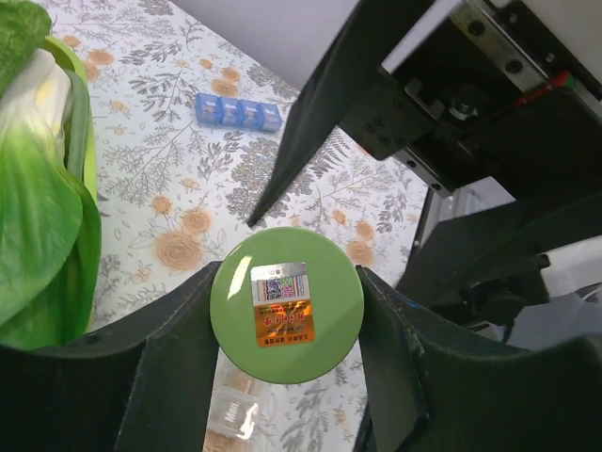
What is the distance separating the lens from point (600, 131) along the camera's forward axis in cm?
13.0

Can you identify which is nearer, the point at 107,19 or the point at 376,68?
the point at 376,68

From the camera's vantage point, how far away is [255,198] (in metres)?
0.439

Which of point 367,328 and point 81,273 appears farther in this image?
point 81,273

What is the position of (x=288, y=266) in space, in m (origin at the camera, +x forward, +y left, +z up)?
(0.119, 0.002, -0.012)

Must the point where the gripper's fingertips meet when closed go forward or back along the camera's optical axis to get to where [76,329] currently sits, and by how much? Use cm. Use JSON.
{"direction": "forward", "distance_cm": 6.3}

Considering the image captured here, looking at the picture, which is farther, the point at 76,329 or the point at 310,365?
the point at 76,329

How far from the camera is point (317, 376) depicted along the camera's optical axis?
111 mm

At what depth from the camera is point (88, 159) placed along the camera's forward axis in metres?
0.282

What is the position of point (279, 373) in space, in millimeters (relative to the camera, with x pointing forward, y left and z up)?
(111, 4, -43)

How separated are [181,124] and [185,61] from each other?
0.438ft

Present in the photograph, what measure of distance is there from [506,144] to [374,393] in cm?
11.7

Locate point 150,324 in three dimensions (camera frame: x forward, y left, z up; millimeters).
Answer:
(85, 33, -22)

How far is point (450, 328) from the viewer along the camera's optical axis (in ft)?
0.280

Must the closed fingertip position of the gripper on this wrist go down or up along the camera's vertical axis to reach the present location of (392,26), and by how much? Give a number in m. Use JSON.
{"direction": "up", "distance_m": 0.088}

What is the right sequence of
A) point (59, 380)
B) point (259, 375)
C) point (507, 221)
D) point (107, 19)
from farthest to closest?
point (107, 19)
point (507, 221)
point (259, 375)
point (59, 380)

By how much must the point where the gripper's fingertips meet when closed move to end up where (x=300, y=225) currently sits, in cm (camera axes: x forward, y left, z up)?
(29.6, -1.0, 2.3)

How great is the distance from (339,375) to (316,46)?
0.490 metres

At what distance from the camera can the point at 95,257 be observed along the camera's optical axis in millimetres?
222

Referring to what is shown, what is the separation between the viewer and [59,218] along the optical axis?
20.8 cm

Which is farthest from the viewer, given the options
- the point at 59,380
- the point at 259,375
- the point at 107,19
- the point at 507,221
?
the point at 107,19

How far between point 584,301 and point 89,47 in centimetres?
84.6

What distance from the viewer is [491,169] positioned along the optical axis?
171 mm

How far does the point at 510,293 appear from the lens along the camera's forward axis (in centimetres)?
35.0

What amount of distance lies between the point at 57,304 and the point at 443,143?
22.8 cm

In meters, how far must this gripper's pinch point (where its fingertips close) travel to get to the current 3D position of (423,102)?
0.102

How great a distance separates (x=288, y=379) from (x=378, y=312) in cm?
3.4
